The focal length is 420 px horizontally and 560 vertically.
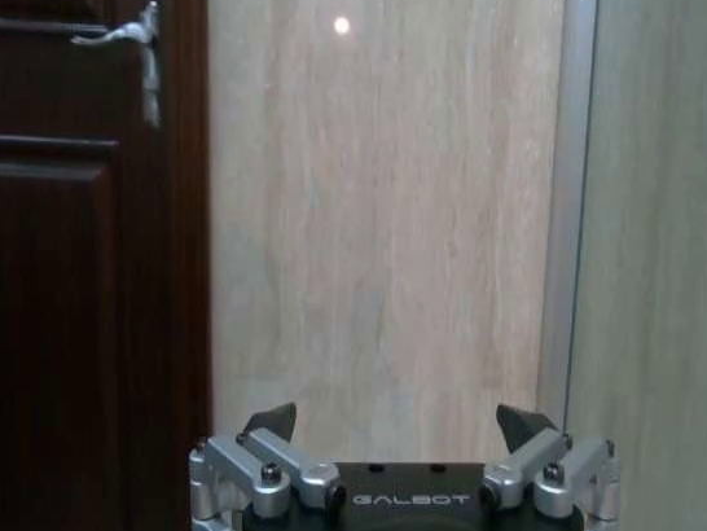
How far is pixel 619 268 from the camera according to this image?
0.596m

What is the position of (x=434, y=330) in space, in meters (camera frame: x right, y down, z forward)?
(0.125, 0.075, 0.635)

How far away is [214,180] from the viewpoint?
63.1 centimetres

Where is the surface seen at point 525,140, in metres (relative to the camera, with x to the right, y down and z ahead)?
(0.252, -0.137, 0.606)

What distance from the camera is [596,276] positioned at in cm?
58.9

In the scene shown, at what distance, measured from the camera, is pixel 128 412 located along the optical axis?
2.562ft

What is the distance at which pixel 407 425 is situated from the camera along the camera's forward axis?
649mm

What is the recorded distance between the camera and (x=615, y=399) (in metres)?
0.609

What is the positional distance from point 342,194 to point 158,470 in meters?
0.528

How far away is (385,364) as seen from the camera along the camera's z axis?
25.36 inches

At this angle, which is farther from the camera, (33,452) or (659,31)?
(33,452)

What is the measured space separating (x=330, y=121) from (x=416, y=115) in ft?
0.406

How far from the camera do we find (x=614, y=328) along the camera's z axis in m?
0.597

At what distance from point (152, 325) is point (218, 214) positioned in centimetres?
24.0

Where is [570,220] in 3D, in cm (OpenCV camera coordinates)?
(30.7, -4.7, 57.8)

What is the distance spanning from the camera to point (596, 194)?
1.902ft

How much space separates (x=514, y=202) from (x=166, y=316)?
1.969 ft

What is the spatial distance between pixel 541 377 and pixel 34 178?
2.820ft

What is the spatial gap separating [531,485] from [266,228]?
0.538 metres
